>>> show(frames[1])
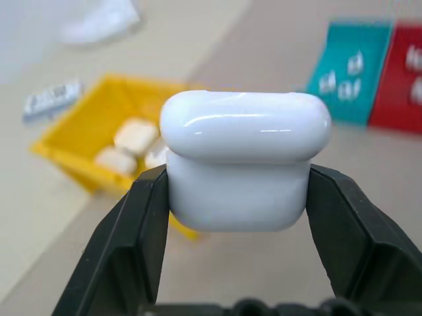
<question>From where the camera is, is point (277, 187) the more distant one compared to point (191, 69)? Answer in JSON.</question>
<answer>{"value": false}</answer>
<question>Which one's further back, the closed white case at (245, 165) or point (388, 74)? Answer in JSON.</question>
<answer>{"value": "point (388, 74)"}</answer>
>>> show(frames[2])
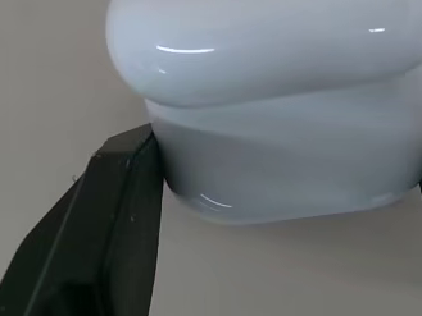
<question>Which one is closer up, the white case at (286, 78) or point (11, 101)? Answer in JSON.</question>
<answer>{"value": "white case at (286, 78)"}</answer>
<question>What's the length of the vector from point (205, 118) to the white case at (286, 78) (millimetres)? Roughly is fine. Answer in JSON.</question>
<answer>{"value_mm": 17}</answer>
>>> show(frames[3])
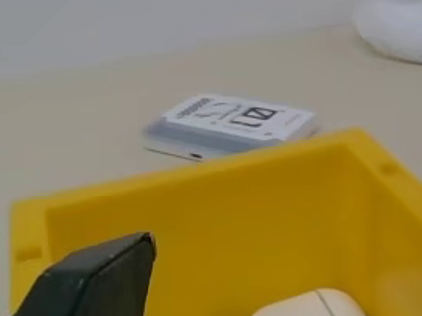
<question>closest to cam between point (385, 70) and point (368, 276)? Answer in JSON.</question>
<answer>{"value": "point (368, 276)"}</answer>
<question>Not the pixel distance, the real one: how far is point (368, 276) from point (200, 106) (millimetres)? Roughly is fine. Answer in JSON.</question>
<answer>{"value_mm": 241}</answer>
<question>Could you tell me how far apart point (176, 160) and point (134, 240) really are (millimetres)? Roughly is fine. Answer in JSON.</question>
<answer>{"value_mm": 294}</answer>
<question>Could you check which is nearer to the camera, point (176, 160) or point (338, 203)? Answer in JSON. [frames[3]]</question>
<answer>{"value": "point (338, 203)"}</answer>
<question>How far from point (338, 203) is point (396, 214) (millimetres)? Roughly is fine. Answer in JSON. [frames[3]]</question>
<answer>{"value_mm": 34}</answer>
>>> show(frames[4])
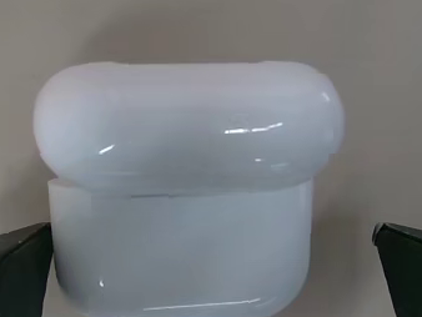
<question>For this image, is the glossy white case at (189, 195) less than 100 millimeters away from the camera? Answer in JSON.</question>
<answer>{"value": true}</answer>
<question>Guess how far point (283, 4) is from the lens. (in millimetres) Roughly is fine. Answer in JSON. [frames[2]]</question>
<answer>{"value_mm": 68}</answer>
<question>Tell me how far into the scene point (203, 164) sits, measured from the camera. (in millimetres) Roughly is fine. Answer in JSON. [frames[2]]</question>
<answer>{"value_mm": 89}</answer>
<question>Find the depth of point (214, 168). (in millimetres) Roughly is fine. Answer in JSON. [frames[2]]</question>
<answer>{"value_mm": 90}</answer>
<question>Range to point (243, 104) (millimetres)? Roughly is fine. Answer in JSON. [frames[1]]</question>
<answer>{"value_mm": 75}</answer>
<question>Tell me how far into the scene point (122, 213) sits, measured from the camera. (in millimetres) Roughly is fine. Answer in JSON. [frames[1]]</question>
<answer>{"value_mm": 68}</answer>
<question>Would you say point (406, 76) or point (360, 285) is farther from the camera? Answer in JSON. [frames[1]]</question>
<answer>{"value": "point (406, 76)"}</answer>
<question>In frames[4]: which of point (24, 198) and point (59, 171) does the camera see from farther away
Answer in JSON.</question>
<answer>{"value": "point (24, 198)"}</answer>
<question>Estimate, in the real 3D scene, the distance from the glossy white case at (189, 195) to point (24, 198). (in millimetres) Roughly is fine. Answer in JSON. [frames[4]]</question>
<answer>{"value_mm": 40}</answer>
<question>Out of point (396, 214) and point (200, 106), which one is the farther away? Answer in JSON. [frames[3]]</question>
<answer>{"value": "point (200, 106)"}</answer>
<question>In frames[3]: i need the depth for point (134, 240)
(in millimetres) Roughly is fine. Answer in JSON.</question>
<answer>{"value_mm": 99}</answer>
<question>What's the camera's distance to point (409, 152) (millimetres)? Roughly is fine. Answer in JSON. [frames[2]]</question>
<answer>{"value_mm": 85}</answer>
